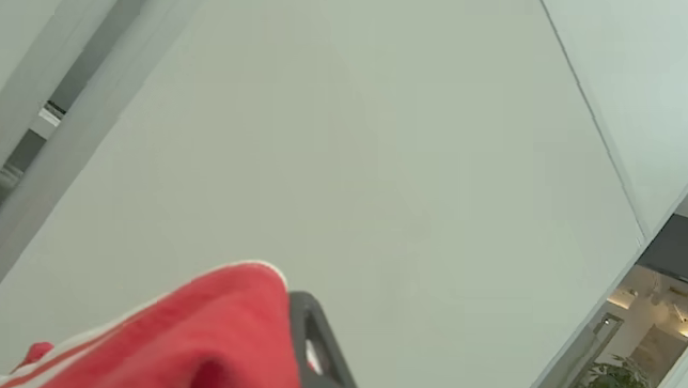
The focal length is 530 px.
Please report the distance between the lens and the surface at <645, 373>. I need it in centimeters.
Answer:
388.3cm
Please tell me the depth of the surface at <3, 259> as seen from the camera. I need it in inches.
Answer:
16.9in
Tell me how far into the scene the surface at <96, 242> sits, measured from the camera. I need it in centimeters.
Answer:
47.4cm
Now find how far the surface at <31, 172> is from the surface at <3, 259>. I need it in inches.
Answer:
3.4in
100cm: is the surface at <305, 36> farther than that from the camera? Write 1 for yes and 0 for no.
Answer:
0
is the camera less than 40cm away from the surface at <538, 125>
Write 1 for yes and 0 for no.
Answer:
0
